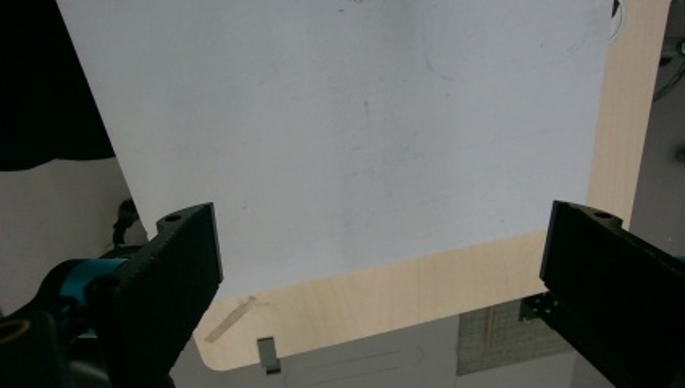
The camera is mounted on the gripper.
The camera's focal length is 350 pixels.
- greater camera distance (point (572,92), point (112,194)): point (112,194)
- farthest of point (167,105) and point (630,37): point (630,37)
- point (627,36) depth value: 398 millimeters
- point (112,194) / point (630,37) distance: 1206 millimeters
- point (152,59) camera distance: 297 millimeters
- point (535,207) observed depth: 432 millimeters
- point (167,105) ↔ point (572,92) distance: 421 millimeters
